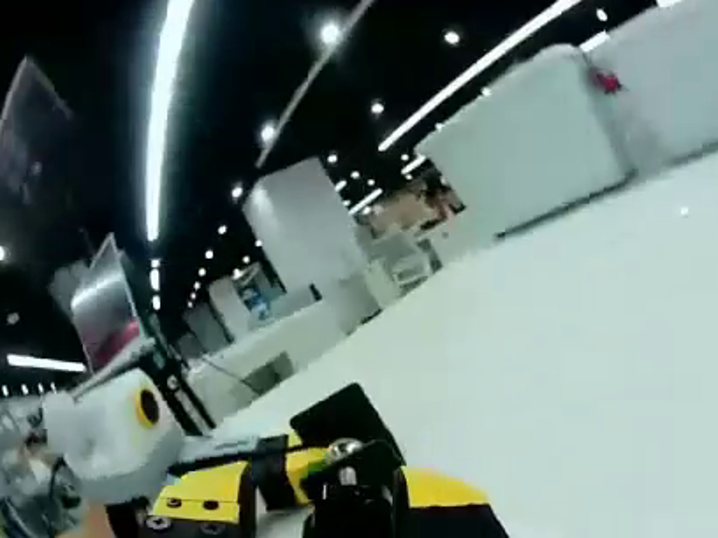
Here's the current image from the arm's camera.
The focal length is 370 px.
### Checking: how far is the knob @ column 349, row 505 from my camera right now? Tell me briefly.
Depth: 0.11m.

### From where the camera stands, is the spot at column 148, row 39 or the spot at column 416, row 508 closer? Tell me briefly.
Looks like the spot at column 416, row 508.

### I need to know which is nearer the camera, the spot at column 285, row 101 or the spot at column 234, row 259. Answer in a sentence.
It looks like the spot at column 285, row 101 is nearer.

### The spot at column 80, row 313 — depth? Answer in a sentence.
I'd say 0.77m.

